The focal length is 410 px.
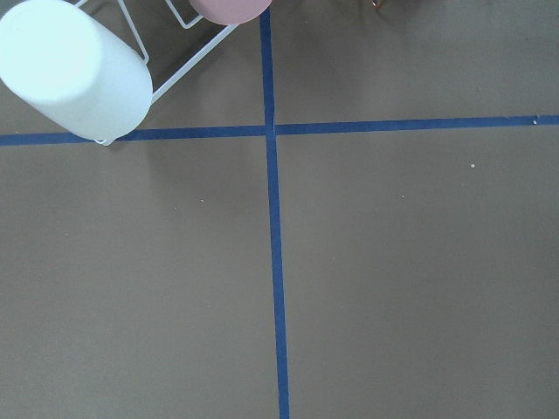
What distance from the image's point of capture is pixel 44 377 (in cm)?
37.7

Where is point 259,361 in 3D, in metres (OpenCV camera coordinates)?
(-0.019, 0.145, 0.390)

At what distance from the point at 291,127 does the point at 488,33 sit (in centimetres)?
21.5

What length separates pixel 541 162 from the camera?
40.3 centimetres

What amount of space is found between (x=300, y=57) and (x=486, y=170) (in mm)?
212

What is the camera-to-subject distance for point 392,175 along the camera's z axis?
0.392 m

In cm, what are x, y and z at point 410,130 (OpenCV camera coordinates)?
(12.7, -7.8, 39.2)

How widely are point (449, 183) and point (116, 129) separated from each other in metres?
0.304

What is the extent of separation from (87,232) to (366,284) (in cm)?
26.7

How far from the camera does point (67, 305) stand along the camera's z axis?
37.6 cm

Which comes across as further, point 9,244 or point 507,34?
point 507,34

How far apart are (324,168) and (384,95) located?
0.300 ft

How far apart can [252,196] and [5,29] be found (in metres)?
0.224

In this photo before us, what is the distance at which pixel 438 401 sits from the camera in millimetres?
405

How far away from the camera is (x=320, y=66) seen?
384 millimetres

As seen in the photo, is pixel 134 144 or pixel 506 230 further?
pixel 506 230

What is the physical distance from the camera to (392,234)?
1.295ft

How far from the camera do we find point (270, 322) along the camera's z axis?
390mm

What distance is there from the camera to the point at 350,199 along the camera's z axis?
39.0cm

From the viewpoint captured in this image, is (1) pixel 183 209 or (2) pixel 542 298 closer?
(1) pixel 183 209

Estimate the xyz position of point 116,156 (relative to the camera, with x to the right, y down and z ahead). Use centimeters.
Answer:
(-15.0, -5.0, 37.3)
